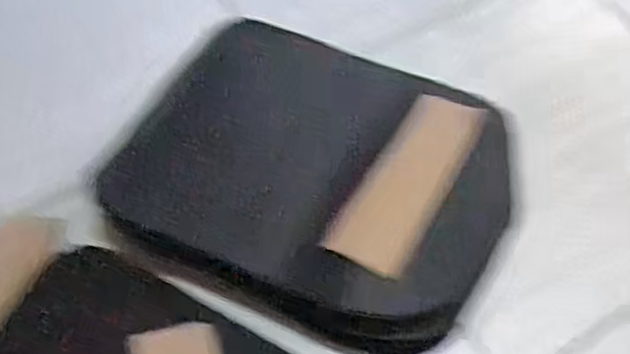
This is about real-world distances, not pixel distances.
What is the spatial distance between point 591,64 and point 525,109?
0.106 m

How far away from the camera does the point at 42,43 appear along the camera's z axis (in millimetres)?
856

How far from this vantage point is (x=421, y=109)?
606 millimetres

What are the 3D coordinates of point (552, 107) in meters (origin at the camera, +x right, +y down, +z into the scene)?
(0.262, -0.077, 0.701)

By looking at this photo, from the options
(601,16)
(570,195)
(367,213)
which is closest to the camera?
(367,213)

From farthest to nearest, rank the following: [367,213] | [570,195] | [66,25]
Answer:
1. [66,25]
2. [570,195]
3. [367,213]

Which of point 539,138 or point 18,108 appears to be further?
point 18,108

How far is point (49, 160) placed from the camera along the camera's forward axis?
0.841 meters

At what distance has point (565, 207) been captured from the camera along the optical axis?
64.0 centimetres

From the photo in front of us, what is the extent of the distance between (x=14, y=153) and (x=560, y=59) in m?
0.662

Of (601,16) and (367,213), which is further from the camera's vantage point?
(601,16)

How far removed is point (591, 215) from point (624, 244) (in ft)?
0.134

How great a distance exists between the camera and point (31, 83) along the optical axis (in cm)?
82.8

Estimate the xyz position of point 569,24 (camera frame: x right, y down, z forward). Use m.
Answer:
(0.305, -0.182, 0.764)

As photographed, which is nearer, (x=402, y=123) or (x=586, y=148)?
(x=402, y=123)

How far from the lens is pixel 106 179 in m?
0.591

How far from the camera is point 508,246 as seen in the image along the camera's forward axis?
612mm

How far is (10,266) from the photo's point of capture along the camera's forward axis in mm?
767

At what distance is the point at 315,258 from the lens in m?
0.566

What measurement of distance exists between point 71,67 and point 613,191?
718 millimetres

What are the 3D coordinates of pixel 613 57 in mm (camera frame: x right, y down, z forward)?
(342, -137, 728)

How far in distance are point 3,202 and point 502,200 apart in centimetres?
56.5
